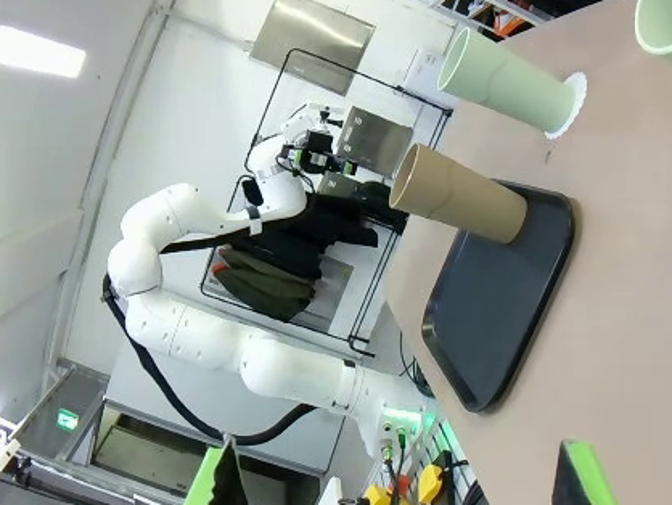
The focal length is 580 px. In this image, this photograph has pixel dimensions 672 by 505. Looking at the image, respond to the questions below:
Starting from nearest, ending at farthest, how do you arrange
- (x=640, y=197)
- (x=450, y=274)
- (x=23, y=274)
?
(x=640, y=197) → (x=450, y=274) → (x=23, y=274)

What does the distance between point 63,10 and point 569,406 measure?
10.425ft

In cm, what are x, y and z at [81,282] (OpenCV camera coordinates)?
(-217.6, 22.7, 465.0)

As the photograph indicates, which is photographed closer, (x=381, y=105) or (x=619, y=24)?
(x=619, y=24)

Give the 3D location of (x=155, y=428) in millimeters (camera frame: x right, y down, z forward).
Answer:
(-1547, 1457, 4609)

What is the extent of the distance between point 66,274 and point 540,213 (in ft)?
14.589

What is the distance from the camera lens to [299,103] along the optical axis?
4437 mm

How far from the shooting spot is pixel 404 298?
1083mm

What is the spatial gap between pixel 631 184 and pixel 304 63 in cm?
418.0

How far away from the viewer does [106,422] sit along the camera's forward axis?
448.8 cm

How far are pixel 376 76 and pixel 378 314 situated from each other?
1.870m

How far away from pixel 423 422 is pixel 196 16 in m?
4.126

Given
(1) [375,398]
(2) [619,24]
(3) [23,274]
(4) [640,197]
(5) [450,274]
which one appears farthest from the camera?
(3) [23,274]

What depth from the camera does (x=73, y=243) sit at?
417.3 centimetres

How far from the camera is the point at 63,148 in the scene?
3491 millimetres

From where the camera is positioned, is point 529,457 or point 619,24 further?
point 619,24

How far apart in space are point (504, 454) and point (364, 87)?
4153 millimetres

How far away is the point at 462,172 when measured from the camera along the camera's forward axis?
67.0 cm

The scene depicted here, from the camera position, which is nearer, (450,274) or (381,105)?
(450,274)

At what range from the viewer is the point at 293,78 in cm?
440.3

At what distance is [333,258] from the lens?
4.532 m

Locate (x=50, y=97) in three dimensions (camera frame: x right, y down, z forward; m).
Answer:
(-1.658, -0.908, 3.027)

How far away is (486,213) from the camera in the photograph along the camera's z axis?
67.6 cm
